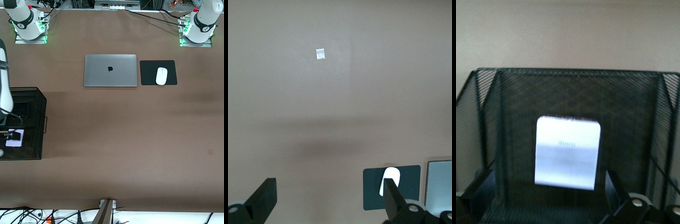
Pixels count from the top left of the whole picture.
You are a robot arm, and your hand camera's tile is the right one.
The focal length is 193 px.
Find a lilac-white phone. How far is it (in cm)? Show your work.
Position in the image: (567, 152)
Opposite edges: (535, 149), (598, 156)
Span in the image = sqrt((598 - 535)^2 + (156 - 149)^2) = 63 px
True span ≈ 7.6 cm
Depth = focal length * true span / span in the image = 193 * 7.6 / 63 = 23.3 cm
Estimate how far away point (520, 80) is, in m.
0.29
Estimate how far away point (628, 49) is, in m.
0.28
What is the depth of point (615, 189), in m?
0.12
